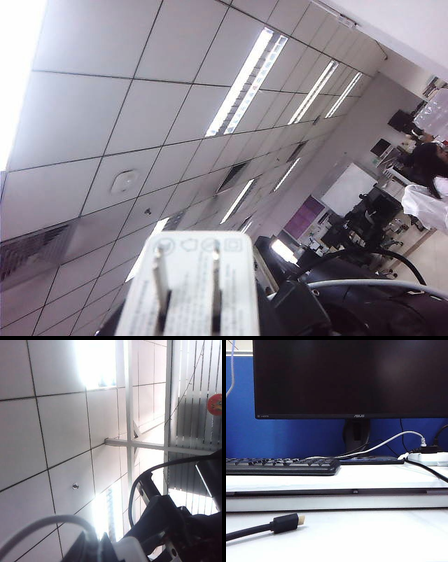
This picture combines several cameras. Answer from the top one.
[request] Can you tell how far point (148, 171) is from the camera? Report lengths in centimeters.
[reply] 271.9
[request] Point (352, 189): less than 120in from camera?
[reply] No
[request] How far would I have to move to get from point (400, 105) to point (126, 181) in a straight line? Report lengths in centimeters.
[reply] 648.7
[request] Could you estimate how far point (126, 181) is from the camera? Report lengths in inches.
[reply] 101.3
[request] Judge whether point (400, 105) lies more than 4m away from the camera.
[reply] Yes
